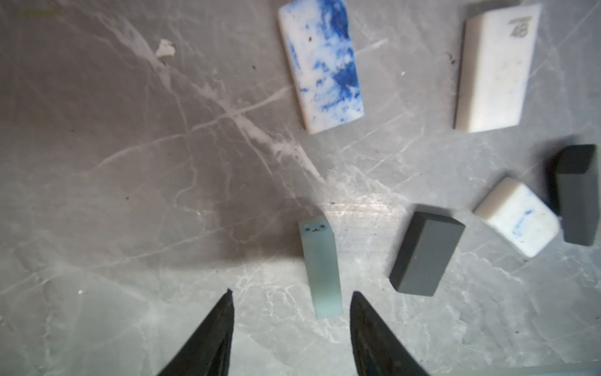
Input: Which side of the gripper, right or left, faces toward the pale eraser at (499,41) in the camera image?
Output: Right.
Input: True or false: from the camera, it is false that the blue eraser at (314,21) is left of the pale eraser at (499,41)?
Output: False.
